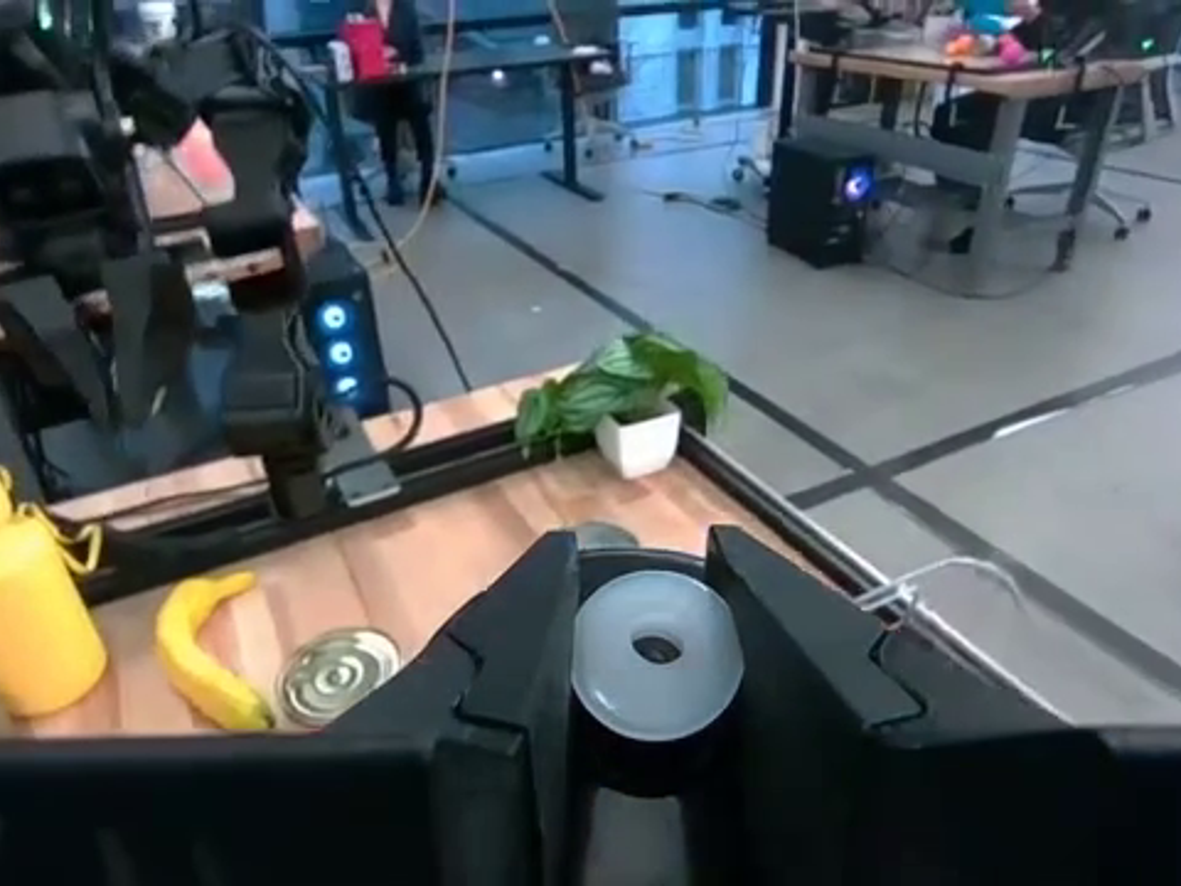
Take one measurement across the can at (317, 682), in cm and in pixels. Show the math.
Actual size ≈ 8.0 cm
Endpoints: (281, 710), (382, 636)
Size in pixels = √((382 - 281)² + (710 - 636)²) = 125 px
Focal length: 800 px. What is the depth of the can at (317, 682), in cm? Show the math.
Depth = focal length × actual size / size in pixels = 800 × 8.0 / 125 = 51.2 cm
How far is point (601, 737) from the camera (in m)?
0.084
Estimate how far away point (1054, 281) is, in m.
3.362
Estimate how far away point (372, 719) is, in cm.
6.0
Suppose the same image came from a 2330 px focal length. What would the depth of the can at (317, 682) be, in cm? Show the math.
Depth = focal length × actual size / size in pixels = 2330 × 8.0 / 125 = 149.1 cm
